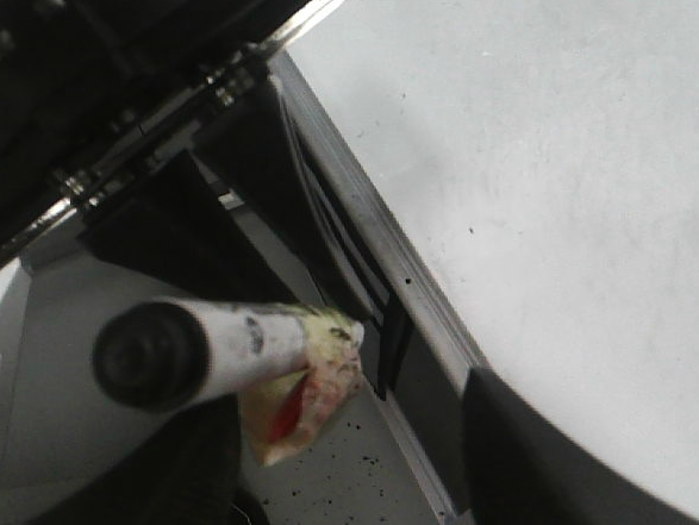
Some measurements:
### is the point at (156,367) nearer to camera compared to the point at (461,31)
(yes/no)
Yes

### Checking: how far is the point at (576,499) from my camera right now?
The point at (576,499) sits about 6.9 cm away.

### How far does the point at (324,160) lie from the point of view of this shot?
It's about 32.2 cm away.

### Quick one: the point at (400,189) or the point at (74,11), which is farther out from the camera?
The point at (400,189) lies farther out.

